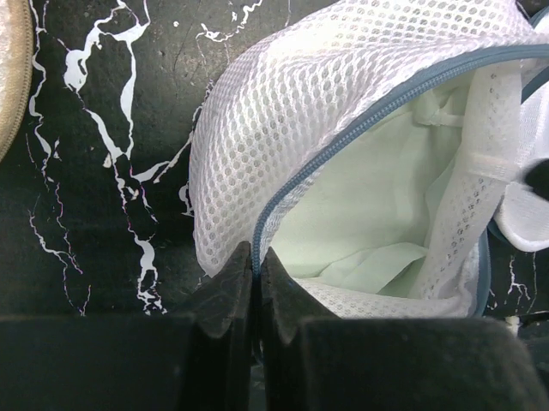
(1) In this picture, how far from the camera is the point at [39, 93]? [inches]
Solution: 7.4
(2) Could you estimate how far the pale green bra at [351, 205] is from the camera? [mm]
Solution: 192
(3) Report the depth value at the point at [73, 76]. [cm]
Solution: 18.9
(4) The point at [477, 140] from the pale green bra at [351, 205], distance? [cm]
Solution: 6.3
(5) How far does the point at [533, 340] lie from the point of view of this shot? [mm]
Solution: 313
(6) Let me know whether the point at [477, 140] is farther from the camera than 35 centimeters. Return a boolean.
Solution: False
